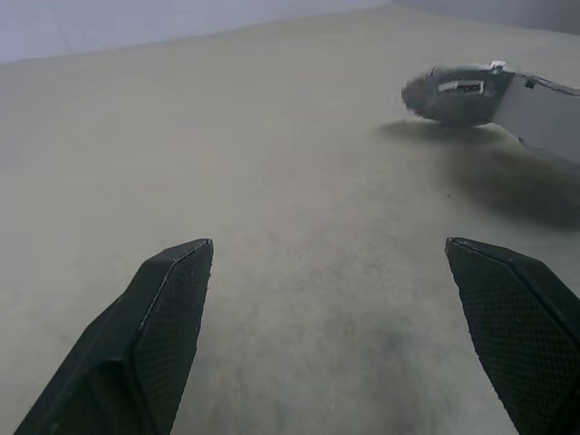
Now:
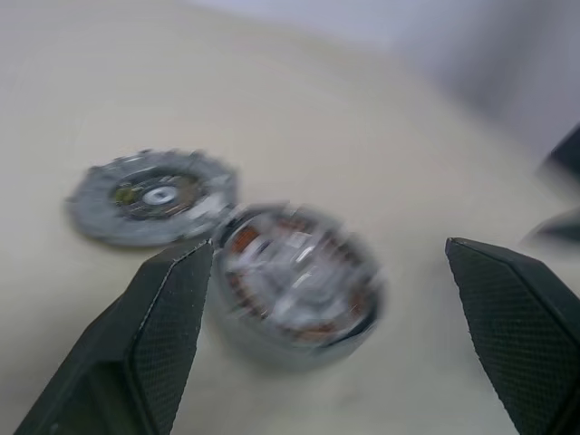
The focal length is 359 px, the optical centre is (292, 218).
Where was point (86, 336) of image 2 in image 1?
on the gripper
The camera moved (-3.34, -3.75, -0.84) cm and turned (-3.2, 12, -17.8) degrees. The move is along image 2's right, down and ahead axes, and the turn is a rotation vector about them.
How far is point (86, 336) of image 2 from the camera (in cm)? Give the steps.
Match in image 1: it moves with the camera, so can't triangulate
Depth by eye ~ 6.0 cm
